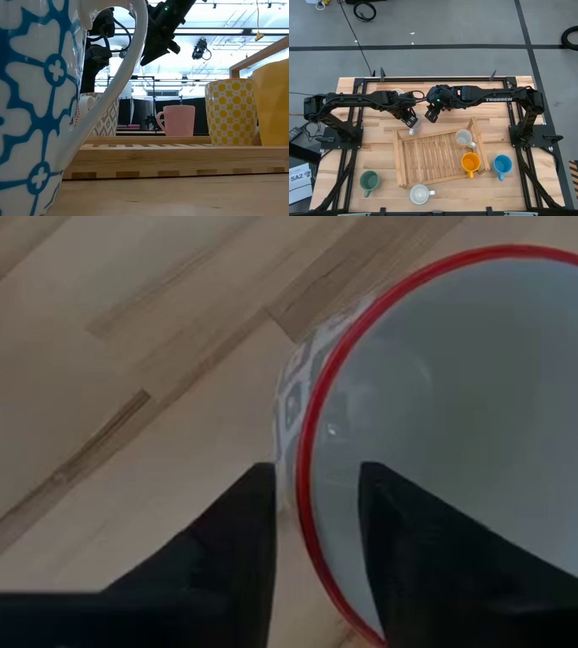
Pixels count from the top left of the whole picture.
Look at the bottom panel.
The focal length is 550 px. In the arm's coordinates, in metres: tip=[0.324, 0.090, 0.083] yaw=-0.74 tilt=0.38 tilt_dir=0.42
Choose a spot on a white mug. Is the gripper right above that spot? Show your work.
White mug: pixel (507, 431)
Spot straight below the gripper: (324, 490)
Error right in the picture ≈ 0.057 m
Error up in the picture ≈ 0.009 m
Picture right, in the arm's axes = (cos(yaw), sin(yaw)) = (cos(-0.74), sin(-0.74)) = (0.738, -0.674)
Picture up, in the arm's axes = (-sin(yaw), cos(yaw)) = (0.674, 0.738)
Move = error right × picture right + error up × picture up = 0.057 × (0.738, -0.674) + 0.009 × (0.674, 0.738) = (0.048, -0.032) m
New position = tip + move = (0.324, 0.090) + (0.048, -0.032) = (0.372, 0.058) m
Length of the move = √(0.048² + (-0.032)²) = 0.058 m
Lined up (within 0.02 m)? 0.058 ≥ 0.02, so no
